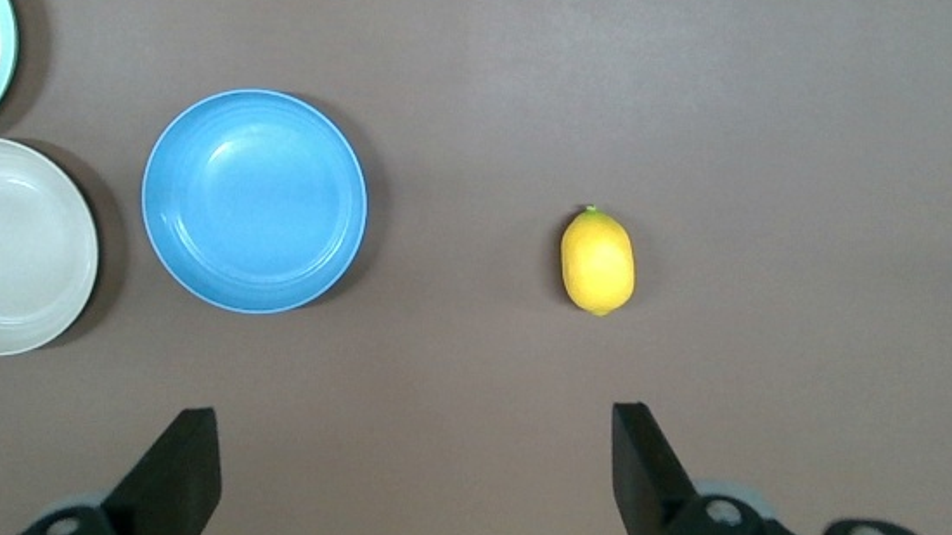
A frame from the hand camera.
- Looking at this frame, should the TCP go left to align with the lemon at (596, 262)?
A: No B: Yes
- A: No
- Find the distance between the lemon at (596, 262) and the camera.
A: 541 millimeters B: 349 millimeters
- A: 541 millimeters
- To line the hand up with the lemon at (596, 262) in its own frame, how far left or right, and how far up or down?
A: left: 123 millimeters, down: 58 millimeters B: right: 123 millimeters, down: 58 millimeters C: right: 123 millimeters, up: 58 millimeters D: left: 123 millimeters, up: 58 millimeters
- B: right: 123 millimeters, down: 58 millimeters
